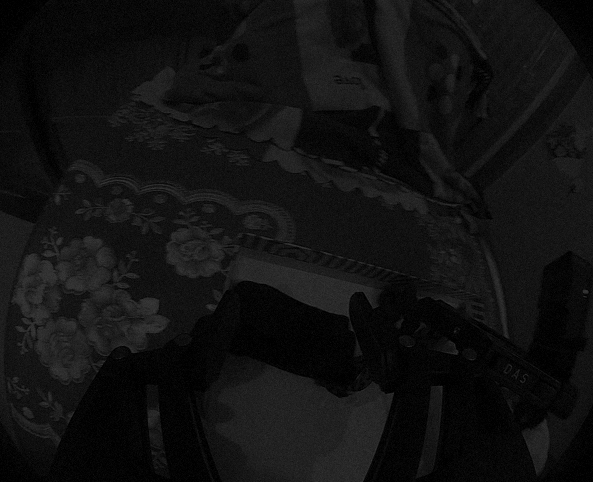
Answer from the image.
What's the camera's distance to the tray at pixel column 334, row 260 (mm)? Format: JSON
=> {"estimate_mm": 183}
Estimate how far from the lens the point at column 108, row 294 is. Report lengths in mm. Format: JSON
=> {"estimate_mm": 133}
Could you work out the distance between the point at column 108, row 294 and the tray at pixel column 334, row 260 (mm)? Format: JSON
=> {"estimate_mm": 189}
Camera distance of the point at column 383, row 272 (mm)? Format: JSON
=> {"estimate_mm": 195}
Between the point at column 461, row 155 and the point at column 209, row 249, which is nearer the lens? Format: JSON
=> {"estimate": "point at column 209, row 249"}
